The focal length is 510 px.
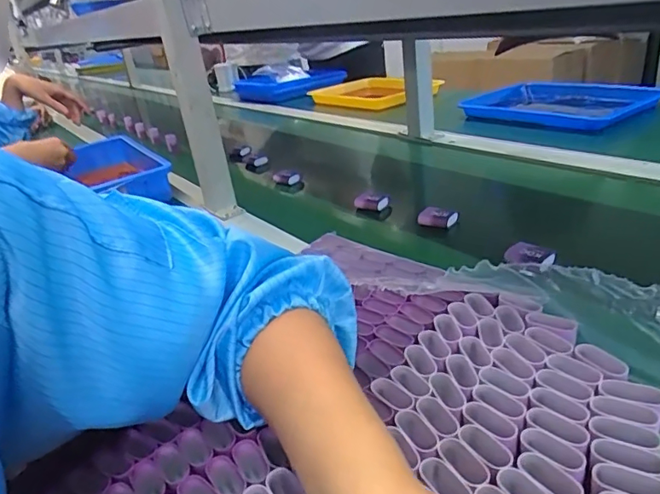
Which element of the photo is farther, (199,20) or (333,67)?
(333,67)

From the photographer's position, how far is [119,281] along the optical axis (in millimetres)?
252

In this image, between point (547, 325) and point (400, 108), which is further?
point (400, 108)

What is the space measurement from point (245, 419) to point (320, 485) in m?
0.122

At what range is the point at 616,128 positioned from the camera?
0.944 m

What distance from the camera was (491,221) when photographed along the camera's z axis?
0.798 m

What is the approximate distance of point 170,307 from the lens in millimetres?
269

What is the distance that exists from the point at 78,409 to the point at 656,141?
1.052 meters

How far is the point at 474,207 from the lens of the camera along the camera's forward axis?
81.4cm

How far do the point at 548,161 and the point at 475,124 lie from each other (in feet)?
0.995

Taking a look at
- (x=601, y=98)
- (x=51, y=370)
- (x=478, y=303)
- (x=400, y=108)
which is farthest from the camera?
(x=400, y=108)

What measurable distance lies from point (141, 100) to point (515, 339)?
2.383m

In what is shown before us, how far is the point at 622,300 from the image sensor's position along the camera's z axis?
329mm

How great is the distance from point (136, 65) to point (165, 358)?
2.740m

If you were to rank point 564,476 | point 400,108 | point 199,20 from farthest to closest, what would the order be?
point 400,108
point 199,20
point 564,476

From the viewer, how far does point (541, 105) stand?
1.152 metres

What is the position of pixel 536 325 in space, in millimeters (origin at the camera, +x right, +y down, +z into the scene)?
(149, 57, 368)

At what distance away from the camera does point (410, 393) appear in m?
0.328

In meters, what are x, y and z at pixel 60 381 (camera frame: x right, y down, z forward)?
(-0.128, 0.064, 0.243)

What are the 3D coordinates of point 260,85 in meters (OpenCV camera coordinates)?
(-0.240, -0.558, 1.765)

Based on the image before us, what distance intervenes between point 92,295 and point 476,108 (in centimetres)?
96.9

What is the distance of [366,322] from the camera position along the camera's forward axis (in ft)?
1.343

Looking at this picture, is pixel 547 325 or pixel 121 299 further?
pixel 547 325
